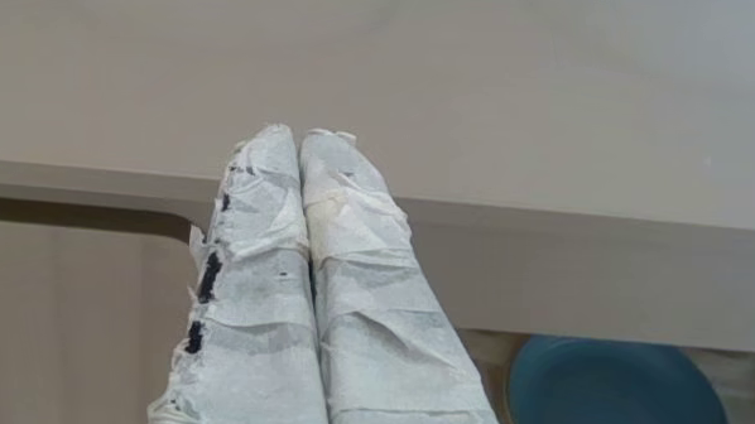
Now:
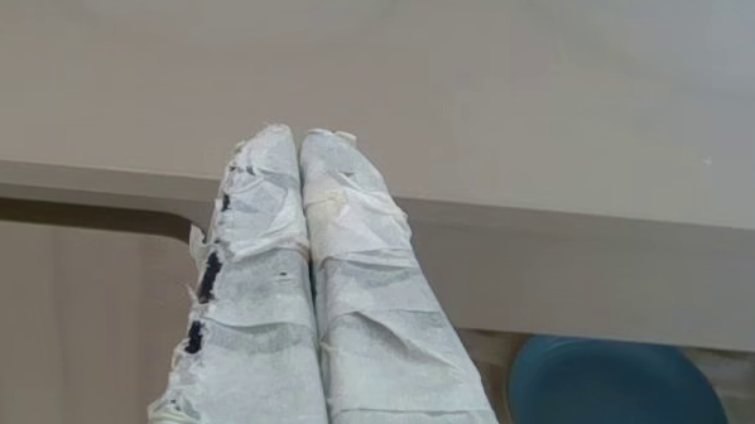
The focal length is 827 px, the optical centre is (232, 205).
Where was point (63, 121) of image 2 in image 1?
[63, 122]
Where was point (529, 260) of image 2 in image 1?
[530, 261]
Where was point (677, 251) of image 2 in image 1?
[678, 252]
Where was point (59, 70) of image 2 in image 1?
[59, 70]
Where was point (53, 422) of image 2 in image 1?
[53, 422]
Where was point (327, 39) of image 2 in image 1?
[327, 39]
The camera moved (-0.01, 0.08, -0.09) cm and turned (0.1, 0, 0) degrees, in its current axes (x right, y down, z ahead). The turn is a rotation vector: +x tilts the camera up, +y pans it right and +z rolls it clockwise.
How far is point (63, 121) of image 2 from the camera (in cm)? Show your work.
Match in image 1: (63, 122)
Lens distortion: small
Without the rotation = (63, 122) rotated by (-0.1, 0, 0) degrees = (63, 123)
Shift in y = 123 - 121 = 2 px, too small to triangulate
Estimated depth ≈ 38.4 cm
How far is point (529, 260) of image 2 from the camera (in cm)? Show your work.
Match in image 1: (530, 261)
Lens distortion: small
Without the rotation = (530, 261) rotated by (-0.1, 0, 0) degrees = (530, 262)
Shift in y = 262 - 260 = 2 px, too small to triangulate
Estimated depth ≈ 39.6 cm
